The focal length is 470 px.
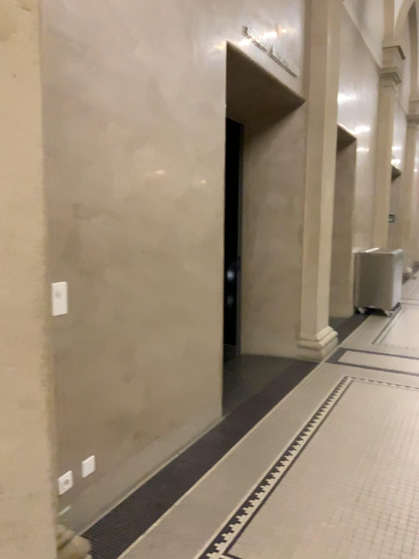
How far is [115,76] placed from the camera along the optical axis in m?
2.30

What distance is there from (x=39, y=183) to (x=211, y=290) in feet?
6.48

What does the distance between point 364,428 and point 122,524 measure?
1.90 m

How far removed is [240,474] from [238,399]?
3.78 ft

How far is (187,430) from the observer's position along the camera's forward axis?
3199mm

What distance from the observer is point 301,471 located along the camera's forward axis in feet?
9.22

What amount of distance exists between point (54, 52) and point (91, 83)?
23 centimetres

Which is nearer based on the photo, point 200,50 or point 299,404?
point 200,50

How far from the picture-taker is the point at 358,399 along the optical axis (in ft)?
12.9

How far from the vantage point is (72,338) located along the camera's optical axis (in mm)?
2158

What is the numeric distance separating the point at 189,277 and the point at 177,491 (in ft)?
4.20

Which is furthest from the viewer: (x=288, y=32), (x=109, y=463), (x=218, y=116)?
(x=288, y=32)

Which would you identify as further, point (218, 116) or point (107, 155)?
point (218, 116)

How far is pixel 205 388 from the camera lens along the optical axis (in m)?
3.40

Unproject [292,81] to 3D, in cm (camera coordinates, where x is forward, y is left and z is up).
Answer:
(447, -78, 188)

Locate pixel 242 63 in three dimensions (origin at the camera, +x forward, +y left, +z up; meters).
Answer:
(3.62, -0.25, 1.65)

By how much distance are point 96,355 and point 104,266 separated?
1.46 feet

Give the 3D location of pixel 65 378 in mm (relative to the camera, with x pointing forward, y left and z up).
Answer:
(2139, 661, -456)

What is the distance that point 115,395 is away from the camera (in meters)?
2.48

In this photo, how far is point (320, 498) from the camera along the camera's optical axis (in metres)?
2.56

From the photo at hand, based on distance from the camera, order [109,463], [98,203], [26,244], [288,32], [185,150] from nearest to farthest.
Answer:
[26,244], [98,203], [109,463], [185,150], [288,32]

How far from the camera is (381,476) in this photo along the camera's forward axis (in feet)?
9.14

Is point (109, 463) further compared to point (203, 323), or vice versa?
point (203, 323)
